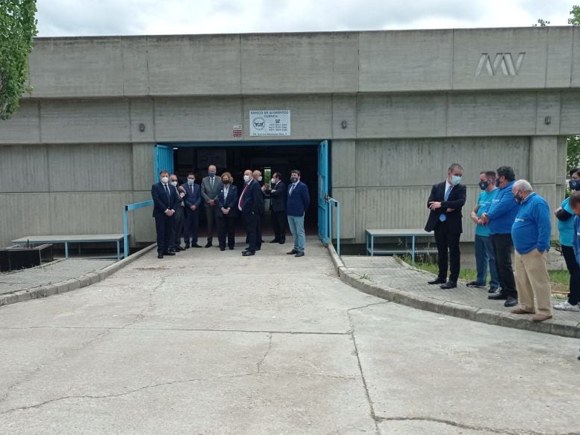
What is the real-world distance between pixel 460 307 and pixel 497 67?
27.5 ft

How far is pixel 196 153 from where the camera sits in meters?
18.9

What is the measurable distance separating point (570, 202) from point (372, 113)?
8.82m

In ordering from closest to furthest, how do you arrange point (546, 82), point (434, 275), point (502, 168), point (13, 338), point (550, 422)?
point (550, 422), point (13, 338), point (502, 168), point (434, 275), point (546, 82)

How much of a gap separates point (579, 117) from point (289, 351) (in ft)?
37.6

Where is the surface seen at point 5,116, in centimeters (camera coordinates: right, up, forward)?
(-541, 192, 1056)

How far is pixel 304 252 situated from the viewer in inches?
492

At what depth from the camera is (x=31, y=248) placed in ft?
37.8

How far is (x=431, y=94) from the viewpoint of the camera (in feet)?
45.5

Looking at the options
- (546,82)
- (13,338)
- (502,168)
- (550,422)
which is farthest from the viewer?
(546,82)

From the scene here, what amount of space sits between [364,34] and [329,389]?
10.8 meters

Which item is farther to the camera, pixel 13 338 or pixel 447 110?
pixel 447 110

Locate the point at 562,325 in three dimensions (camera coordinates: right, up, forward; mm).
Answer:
(3089, -1225, 6364)

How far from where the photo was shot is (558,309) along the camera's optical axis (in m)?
7.21

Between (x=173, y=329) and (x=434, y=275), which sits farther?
(x=434, y=275)

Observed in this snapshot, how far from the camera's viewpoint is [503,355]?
18.4 ft

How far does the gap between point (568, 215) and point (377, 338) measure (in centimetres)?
293

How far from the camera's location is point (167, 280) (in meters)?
9.76

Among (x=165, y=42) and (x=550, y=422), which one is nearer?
(x=550, y=422)

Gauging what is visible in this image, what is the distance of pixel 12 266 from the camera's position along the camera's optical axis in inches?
439

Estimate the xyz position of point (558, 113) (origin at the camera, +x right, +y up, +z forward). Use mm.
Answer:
(6597, 2543, 13780)

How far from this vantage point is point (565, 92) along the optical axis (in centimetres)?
1373

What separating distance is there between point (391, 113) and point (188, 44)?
5.27 meters
